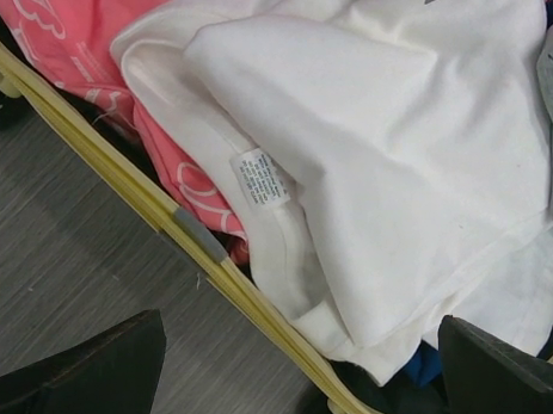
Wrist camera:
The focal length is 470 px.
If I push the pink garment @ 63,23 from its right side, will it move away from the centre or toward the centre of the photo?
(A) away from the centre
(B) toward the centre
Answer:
(A) away from the centre
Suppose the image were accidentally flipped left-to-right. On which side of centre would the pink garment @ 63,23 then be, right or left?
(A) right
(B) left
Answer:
(A) right
